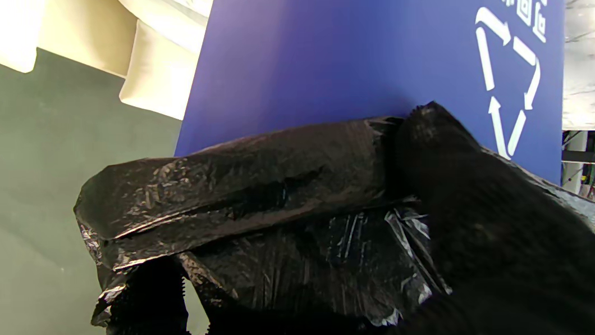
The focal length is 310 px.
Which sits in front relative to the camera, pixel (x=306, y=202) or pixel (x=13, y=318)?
Pixel (x=306, y=202) sits closer.
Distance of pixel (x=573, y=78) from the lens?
44.4 cm or so.
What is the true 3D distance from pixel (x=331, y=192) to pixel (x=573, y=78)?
approx 56.4 cm
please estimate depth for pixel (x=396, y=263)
Close to 9.6 cm.
